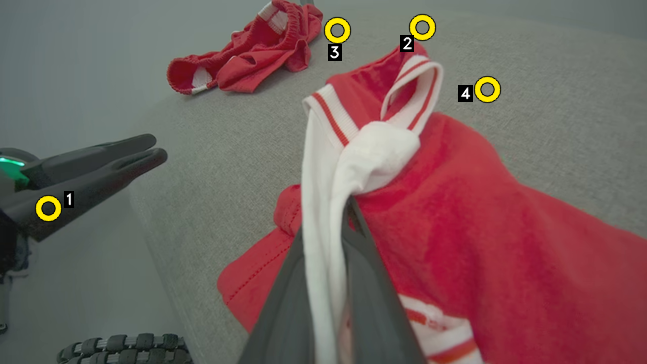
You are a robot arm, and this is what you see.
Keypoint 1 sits 126 millimetres from the camera.
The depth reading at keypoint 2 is 307 millimetres.
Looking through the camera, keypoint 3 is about 362 millimetres away.
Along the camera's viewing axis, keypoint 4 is 201 millimetres out.
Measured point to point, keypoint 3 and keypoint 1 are 374 millimetres apart.
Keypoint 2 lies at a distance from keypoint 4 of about 159 millimetres.
